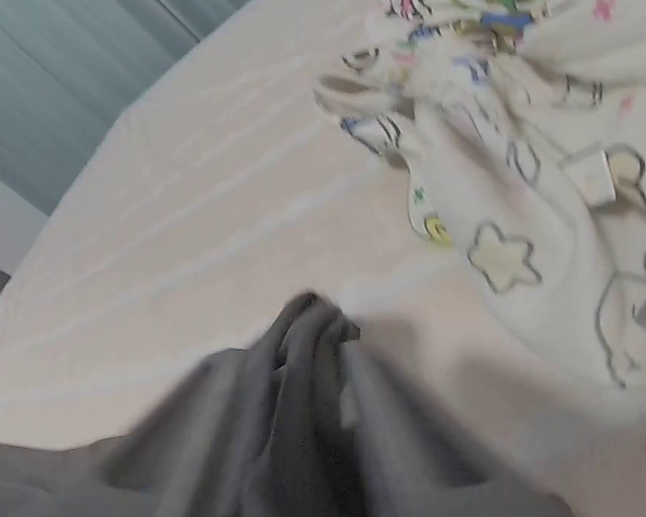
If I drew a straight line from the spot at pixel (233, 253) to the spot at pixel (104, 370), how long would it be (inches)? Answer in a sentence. The 3D distance between the spot at pixel (233, 253) and the spot at pixel (104, 370) comes to 5.6 inches.
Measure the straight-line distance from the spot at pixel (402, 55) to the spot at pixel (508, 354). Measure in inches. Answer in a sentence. The spot at pixel (402, 55) and the spot at pixel (508, 354) sit about 4.9 inches from each other.
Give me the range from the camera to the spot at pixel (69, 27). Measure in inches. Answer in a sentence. The z-distance from the camera to the spot at pixel (69, 27) is 50.8 inches.
